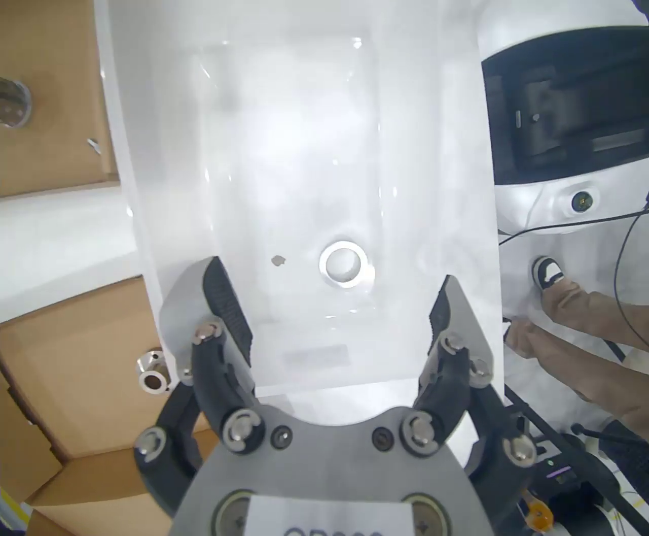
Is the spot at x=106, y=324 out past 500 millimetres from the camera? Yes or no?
No
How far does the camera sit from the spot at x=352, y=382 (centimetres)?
30.2
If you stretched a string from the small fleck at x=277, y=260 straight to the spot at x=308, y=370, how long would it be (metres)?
0.140
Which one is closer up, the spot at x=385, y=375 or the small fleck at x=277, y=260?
small fleck at x=277, y=260
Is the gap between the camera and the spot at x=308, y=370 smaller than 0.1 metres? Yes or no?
No
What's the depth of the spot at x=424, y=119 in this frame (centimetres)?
23.3
